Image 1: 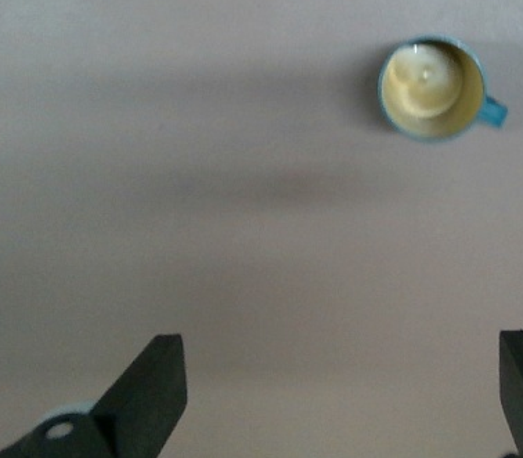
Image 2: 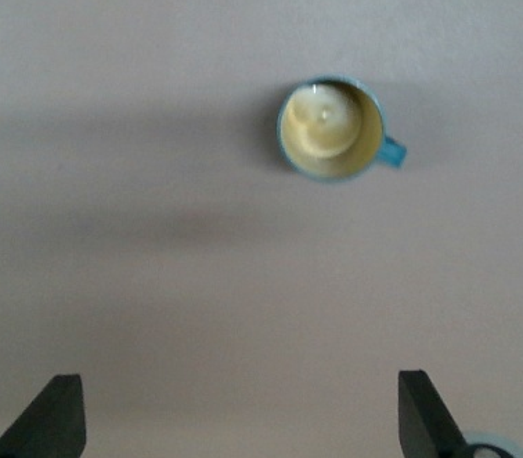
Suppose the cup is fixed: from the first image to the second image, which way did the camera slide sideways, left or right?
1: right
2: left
1
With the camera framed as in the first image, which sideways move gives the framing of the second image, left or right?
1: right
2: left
1
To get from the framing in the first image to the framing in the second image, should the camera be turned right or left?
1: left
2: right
2
